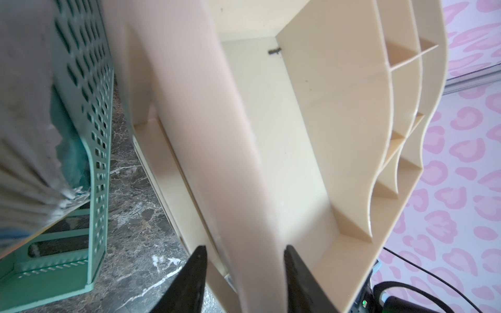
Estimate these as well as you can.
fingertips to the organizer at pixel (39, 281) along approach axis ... 4.1 cm
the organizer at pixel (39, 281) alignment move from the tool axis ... left: 20.6 cm and down: 9.6 cm
